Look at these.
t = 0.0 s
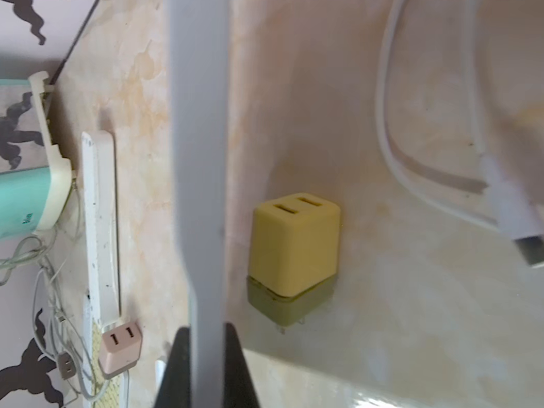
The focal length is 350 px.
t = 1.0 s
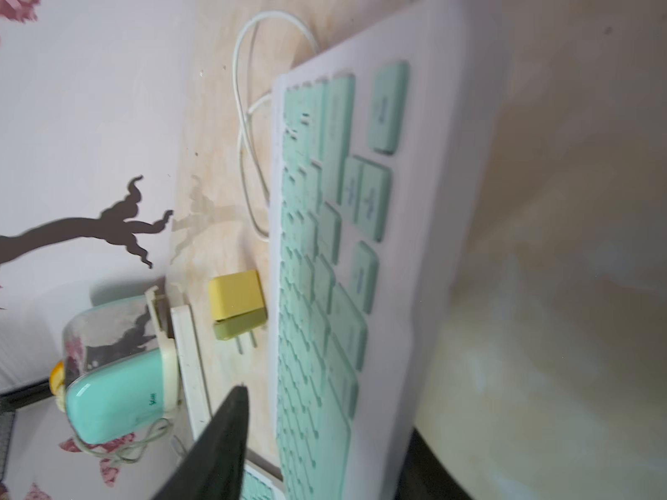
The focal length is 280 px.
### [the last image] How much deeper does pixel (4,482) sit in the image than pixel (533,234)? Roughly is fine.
approximately 52 cm

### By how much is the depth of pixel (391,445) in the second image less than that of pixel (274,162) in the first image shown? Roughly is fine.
14 cm

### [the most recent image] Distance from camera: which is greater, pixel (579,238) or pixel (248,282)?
pixel (248,282)

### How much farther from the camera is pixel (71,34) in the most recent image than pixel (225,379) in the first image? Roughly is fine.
18 cm

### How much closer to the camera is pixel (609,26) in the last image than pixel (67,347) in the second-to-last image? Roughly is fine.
57 cm

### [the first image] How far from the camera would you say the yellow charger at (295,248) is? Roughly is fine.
approximately 16 cm

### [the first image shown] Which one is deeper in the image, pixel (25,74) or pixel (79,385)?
pixel (79,385)

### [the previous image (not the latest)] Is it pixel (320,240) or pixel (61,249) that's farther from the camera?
pixel (61,249)

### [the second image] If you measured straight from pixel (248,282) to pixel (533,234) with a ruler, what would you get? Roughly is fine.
approximately 21 cm

